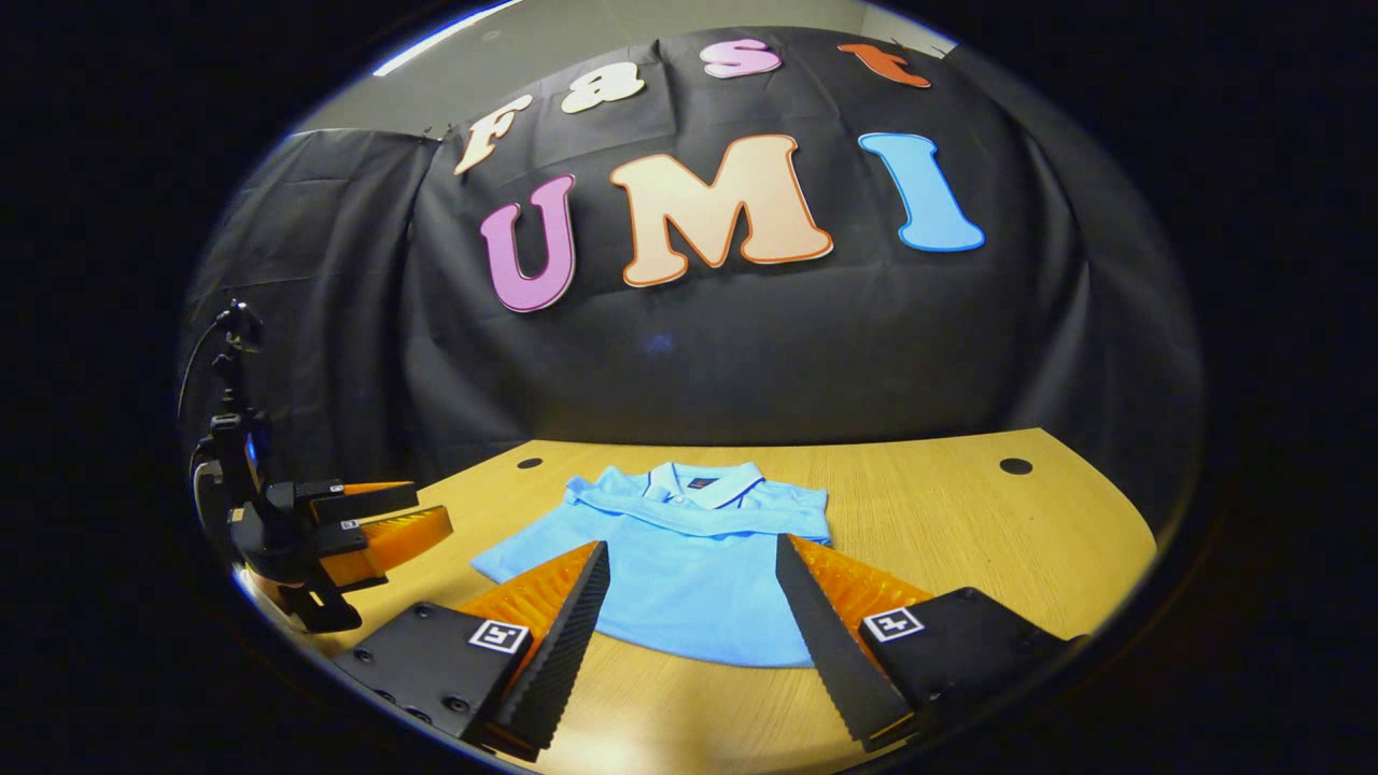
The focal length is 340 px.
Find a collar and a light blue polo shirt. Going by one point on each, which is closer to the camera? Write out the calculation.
Collar: pixel (739, 477), depth: about 46.0 cm
Light blue polo shirt: pixel (686, 520), depth: about 37.0 cm
Depths: 37.0 < 46.0
Closer to the camera: light blue polo shirt
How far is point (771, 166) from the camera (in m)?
0.466
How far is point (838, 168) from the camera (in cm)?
43.4
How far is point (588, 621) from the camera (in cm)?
9.4
